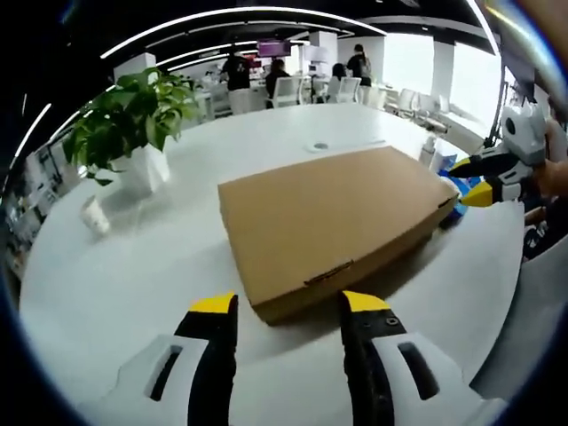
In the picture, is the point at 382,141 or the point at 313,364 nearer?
the point at 313,364

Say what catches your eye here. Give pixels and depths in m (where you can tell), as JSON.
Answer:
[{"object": "white round table", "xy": [133, 275]}, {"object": "brown cardboard shoe box", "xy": [333, 222], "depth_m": 0.162}]

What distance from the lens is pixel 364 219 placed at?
162 millimetres

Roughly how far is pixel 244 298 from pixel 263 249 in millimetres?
98

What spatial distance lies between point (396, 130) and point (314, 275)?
0.769m

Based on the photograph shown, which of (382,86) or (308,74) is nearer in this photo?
(308,74)

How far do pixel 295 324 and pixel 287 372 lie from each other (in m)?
0.057

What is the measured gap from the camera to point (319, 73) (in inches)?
119.80

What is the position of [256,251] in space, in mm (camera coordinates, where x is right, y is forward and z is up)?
(-27, 145, -32)

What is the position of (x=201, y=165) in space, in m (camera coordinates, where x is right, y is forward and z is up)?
(-0.240, 0.454, 0.124)

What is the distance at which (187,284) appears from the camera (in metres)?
0.213

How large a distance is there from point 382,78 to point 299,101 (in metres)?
3.766

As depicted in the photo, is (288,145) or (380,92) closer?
(288,145)

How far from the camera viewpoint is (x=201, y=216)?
1.010 feet

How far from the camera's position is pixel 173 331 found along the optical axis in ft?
0.529

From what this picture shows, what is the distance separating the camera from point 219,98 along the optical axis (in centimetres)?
241.3

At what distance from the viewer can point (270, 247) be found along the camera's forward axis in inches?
5.77

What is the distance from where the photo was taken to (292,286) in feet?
0.402
